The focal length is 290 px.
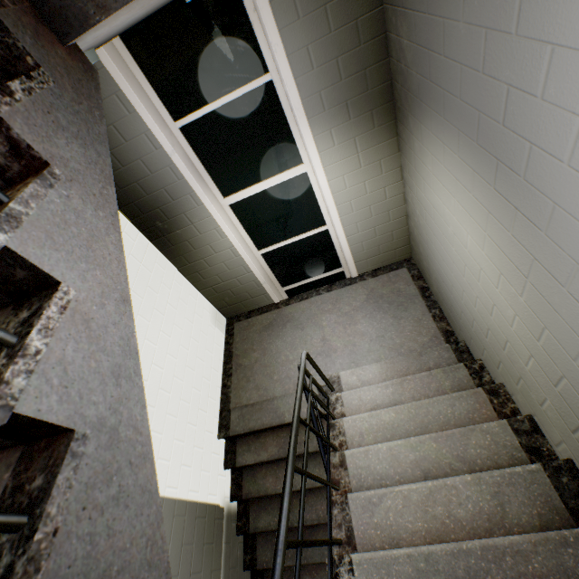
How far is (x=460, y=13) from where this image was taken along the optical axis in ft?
4.38

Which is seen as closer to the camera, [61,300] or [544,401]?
[61,300]

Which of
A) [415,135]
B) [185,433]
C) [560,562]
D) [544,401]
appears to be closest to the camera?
[560,562]

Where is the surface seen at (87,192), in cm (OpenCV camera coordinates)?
(-62, -30, 88)

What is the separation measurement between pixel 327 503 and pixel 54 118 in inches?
92.0

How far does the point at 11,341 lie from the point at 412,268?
4.08 m

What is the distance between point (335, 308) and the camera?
4.05 m

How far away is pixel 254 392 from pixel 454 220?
2944mm

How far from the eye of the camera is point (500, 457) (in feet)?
6.33

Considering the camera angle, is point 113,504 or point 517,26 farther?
point 517,26

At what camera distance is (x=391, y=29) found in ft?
7.09

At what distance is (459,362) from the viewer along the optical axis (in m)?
2.87

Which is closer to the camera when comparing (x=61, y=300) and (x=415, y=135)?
(x=61, y=300)

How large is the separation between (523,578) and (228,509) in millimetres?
2893

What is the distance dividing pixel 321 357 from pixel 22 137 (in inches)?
132

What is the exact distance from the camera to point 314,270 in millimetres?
4383

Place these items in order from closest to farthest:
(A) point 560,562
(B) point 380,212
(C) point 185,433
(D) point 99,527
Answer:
1. (D) point 99,527
2. (A) point 560,562
3. (C) point 185,433
4. (B) point 380,212

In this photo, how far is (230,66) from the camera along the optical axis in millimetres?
2494

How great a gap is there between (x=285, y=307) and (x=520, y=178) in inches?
134

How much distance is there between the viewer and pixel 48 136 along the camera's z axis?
0.82 metres

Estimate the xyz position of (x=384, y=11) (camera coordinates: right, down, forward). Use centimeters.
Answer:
(71, -209, 218)

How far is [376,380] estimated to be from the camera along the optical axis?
10.0 ft

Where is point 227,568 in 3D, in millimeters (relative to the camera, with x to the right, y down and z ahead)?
(-645, 2903, 3012)
